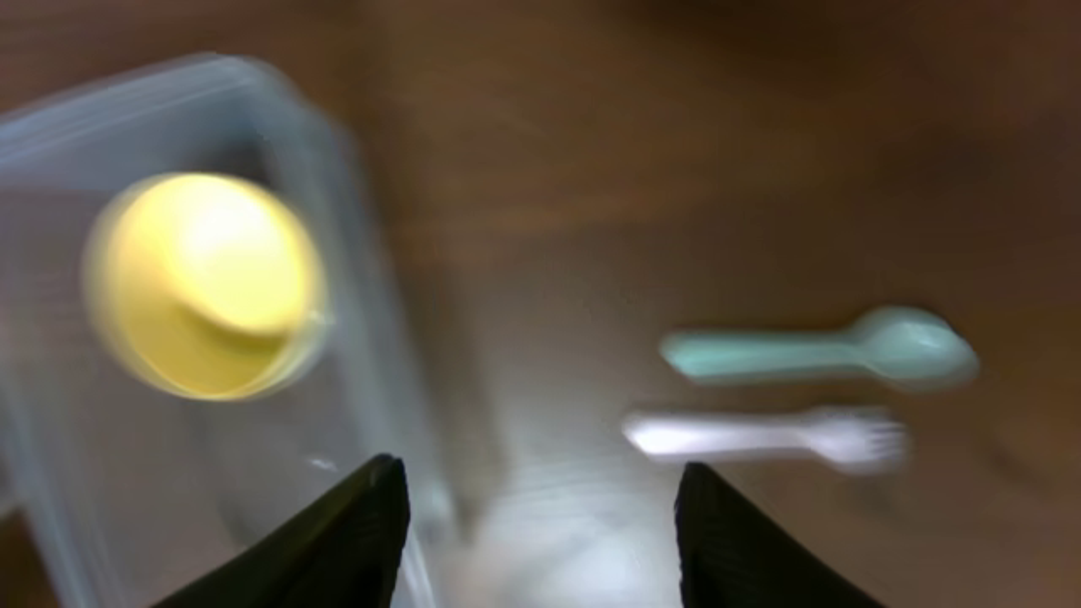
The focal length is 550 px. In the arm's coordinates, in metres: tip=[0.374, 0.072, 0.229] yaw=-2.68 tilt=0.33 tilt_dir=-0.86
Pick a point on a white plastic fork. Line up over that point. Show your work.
White plastic fork: at (850, 436)
Going straight down, the gripper lands at: (571, 317)
Offset right in the picture: about 0.171 m
Offset up in the picture: about -0.070 m
Picture right, in the arm's axes = (cos(yaw), sin(yaw)) = (cos(-2.68), sin(-2.68)) = (-0.895, -0.445)
Picture up, in the arm's axes = (-sin(yaw), cos(yaw)) = (0.445, -0.895)
Move = offset right * picture right + offset up * picture up = 0.171 * (-0.895, -0.445) + (-0.070) * (0.445, -0.895) = (-0.184, -0.013) m
New position = tip + move = (0.374, 0.072) + (-0.184, -0.013) = (0.190, 0.059) m
Length of the move = sqrt((-0.184)^2 + (-0.013)^2) = 0.184 m
Lined up already (within 0.02 m)? 0.184 >= 0.02, so no
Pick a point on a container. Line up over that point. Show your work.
Container: at (159, 475)
Going straight down, the gripper lands at: (571, 317)
Offset right in the picture: about -0.282 m
Offset up in the picture: about -0.117 m
Picture right, in the arm's axes = (cos(yaw), sin(yaw)) = (cos(-2.68), sin(-2.68)) = (-0.895, -0.445)
Picture up, in the arm's axes = (-sin(yaw), cos(yaw)) = (0.445, -0.895)
Move = offset right * picture right + offset up * picture up = -0.282 * (-0.895, -0.445) + (-0.117) * (0.445, -0.895) = (0.200, 0.230) m
New position = tip + move = (0.374, 0.072) + (0.200, 0.230) = (0.574, 0.302) m
Length of the move = sqrt(0.200^2 + 0.230^2) = 0.305 m
Lined up already (within 0.02 m)? 0.305 >= 0.02, so no
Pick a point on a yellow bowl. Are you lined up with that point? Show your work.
Yellow bowl: at (205, 281)
Going straight down, the gripper lands at: (571, 317)
Offset right in the picture: about -0.211 m
Offset up in the picture: about 0.021 m
Picture right, in the arm's axes = (cos(yaw), sin(yaw)) = (cos(-2.68), sin(-2.68)) = (-0.895, -0.445)
Picture up, in the arm's axes = (-sin(yaw), cos(yaw)) = (0.445, -0.895)
Move = offset right * picture right + offset up * picture up = -0.211 * (-0.895, -0.445) + 0.021 * (0.445, -0.895) = (0.198, 0.075) m
New position = tip + move = (0.374, 0.072) + (0.198, 0.075) = (0.572, 0.147) m
Length of the move = sqrt(0.198^2 + 0.075^2) = 0.212 m
Lined up (within 0.02 m)? 0.212 >= 0.02, so no
